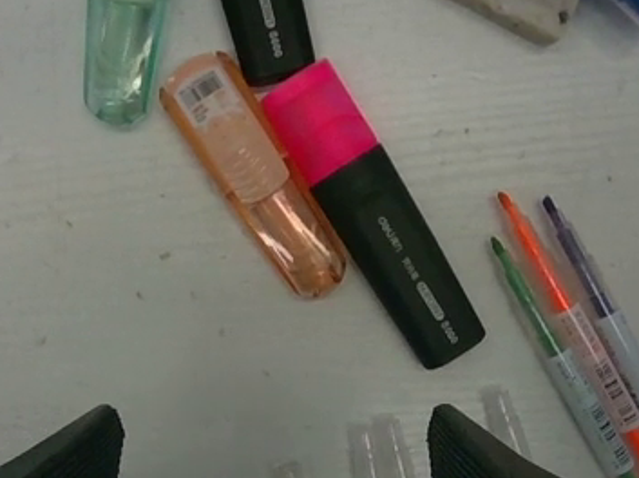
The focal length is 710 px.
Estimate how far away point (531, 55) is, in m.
0.24
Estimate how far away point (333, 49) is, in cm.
23.5
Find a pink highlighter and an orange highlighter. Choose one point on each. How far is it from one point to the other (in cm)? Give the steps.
Pink highlighter: at (373, 212), depth ≈ 22.4 cm
Orange highlighter: at (257, 176), depth ≈ 22.4 cm
Offset across the image ≈ 3.9 cm
Depth offset = 22.4 − 22.4 = 0.0 cm
Total distance = √(offset across the image² + depth offset²) = √(3.9² + 0.0²) = 3.9 cm
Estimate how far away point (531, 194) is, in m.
0.24
